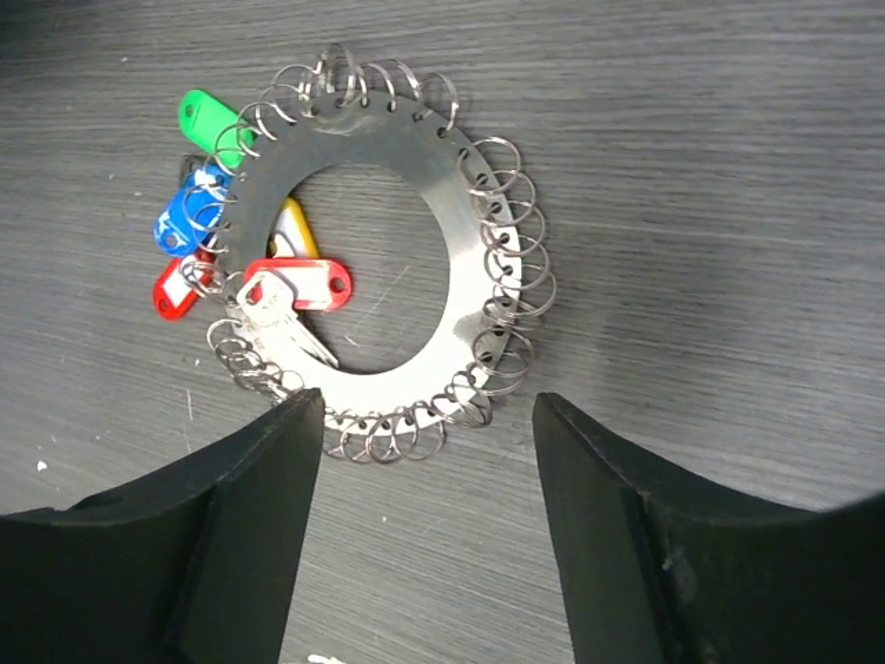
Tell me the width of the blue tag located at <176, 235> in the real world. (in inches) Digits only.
0.9
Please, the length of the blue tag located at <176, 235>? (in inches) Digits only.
1.8
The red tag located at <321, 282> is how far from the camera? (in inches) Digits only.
9.0
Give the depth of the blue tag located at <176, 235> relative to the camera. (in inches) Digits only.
9.8
